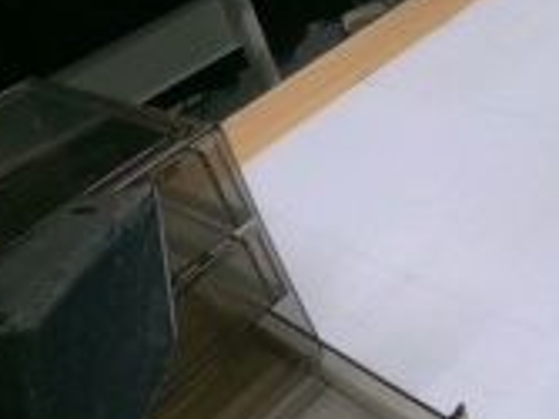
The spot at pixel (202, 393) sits 11 in from the camera.
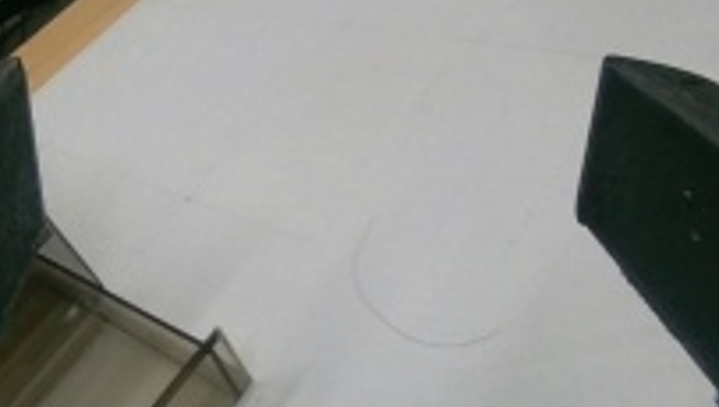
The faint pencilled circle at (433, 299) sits 10 in from the camera.
